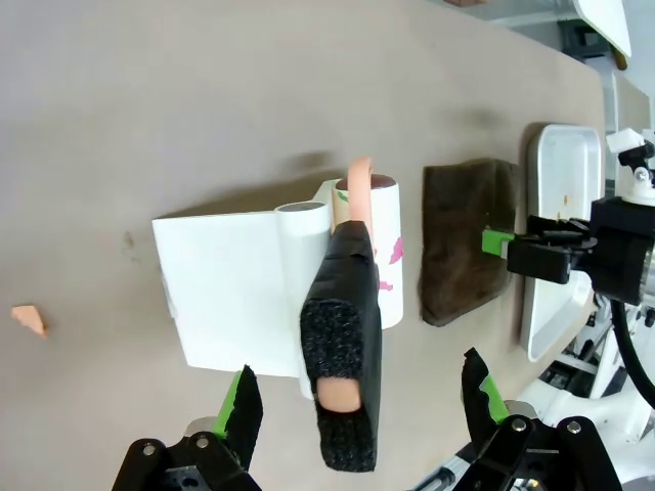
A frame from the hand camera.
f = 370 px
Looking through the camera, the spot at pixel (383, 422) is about 370 mm away.
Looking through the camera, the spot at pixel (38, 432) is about 180 mm away.
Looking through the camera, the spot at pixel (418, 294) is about 354 mm away.
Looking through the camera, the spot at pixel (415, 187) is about 325 mm away.
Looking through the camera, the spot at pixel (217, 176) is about 227 mm away.
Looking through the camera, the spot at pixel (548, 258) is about 274 mm away.
